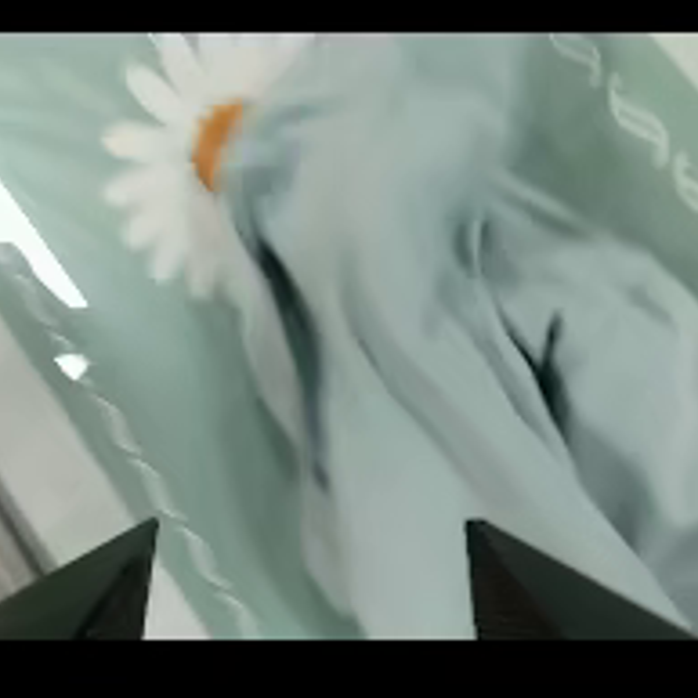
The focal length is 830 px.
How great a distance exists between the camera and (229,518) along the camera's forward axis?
348mm

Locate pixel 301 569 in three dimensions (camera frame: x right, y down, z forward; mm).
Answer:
(-19, 91, 338)

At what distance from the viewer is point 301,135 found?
31.6 cm

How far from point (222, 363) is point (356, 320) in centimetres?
6.3

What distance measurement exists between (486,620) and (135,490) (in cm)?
21.9

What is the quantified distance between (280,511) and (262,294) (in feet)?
0.296

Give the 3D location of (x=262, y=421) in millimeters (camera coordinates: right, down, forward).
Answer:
(-36, 30, 337)

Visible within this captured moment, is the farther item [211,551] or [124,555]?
[211,551]

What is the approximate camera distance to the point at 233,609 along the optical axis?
352mm

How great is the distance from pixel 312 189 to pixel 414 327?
0.211 feet

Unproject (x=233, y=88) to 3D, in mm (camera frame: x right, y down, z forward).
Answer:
(-45, -101, 325)

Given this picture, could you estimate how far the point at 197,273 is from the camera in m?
0.338

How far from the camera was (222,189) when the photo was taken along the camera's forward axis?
327mm

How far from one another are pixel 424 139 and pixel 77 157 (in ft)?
0.493

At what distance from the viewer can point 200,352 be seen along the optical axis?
34.2 centimetres

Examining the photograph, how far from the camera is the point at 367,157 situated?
0.307m

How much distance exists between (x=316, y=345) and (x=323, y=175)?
0.064 metres

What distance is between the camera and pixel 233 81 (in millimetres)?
324

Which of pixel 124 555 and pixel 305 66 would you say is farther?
pixel 305 66

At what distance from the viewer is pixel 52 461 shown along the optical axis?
0.362m

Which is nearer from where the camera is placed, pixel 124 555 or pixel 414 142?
pixel 124 555
